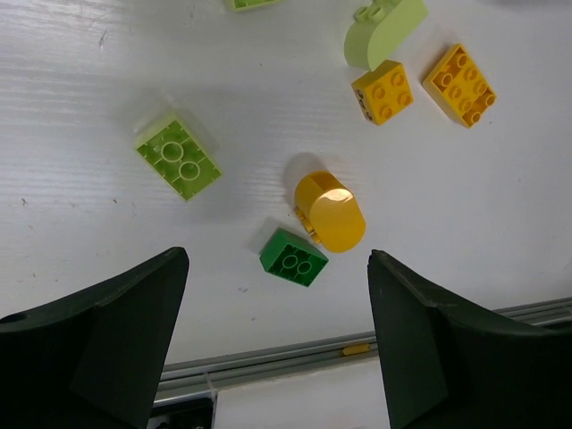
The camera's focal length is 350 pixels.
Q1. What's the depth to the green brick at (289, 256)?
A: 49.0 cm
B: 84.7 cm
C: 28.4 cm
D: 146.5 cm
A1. C

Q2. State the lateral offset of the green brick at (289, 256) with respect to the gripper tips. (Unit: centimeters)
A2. 0.8 cm to the right.

